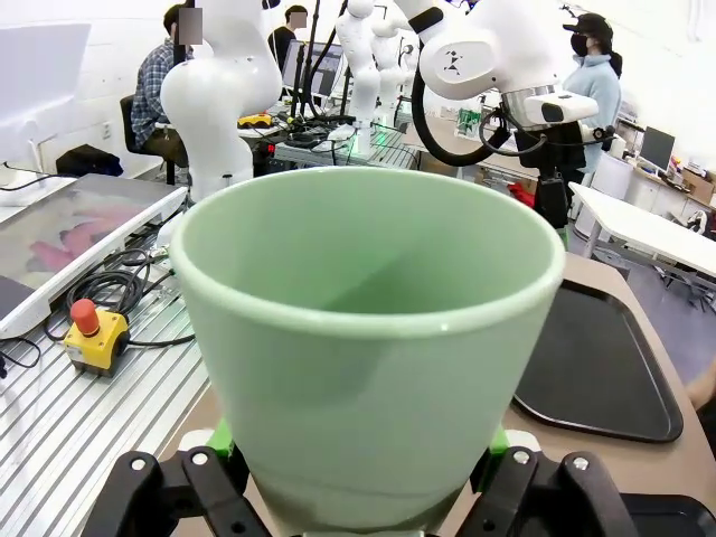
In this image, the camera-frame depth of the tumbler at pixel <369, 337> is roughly 5 cm.
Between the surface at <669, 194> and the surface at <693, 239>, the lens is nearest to the surface at <693, 239>.
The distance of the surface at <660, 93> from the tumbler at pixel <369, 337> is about 532 cm.
